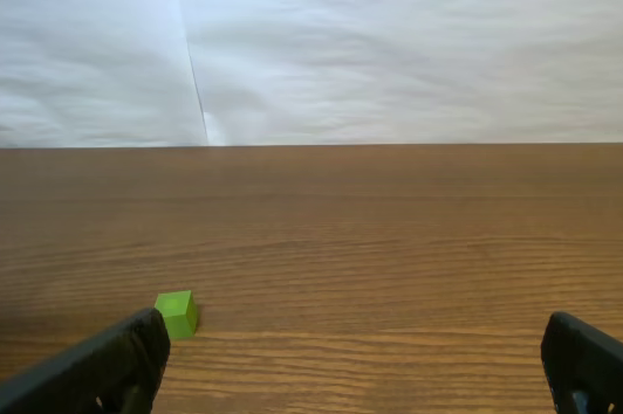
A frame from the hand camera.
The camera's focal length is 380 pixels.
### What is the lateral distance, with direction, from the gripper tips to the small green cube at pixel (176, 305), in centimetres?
15.0 centimetres left.

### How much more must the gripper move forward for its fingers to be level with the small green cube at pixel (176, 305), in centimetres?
13.3 centimetres.

